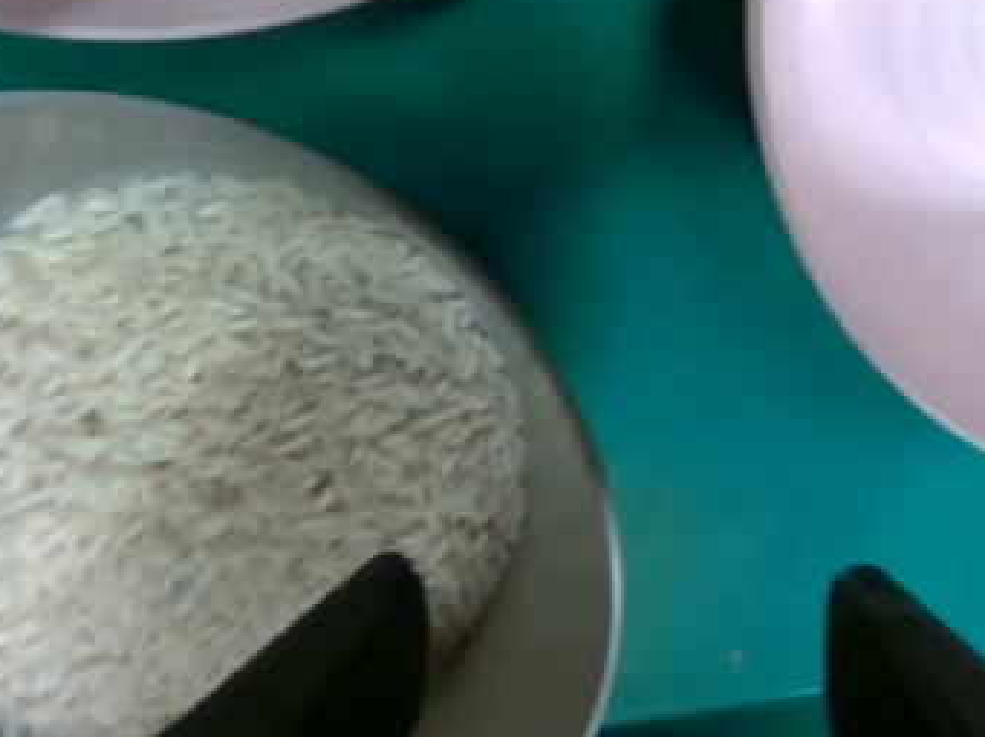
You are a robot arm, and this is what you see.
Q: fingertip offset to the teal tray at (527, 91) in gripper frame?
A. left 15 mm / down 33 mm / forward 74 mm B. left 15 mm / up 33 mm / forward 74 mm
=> B.
